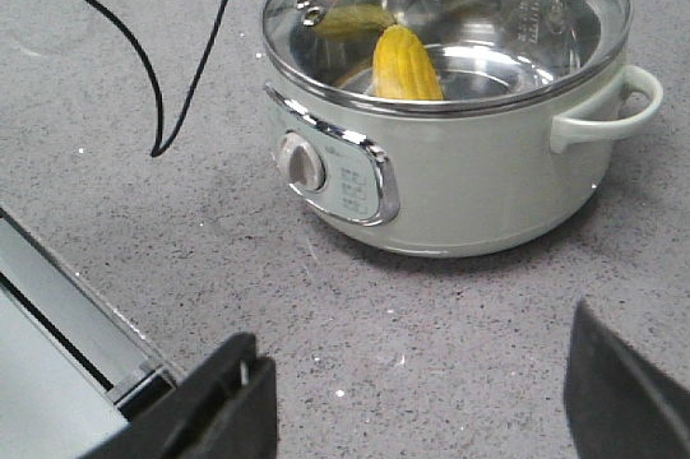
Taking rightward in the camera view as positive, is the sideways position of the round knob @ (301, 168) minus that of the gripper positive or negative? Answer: Negative
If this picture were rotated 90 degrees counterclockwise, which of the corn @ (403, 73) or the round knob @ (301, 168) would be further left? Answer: The corn
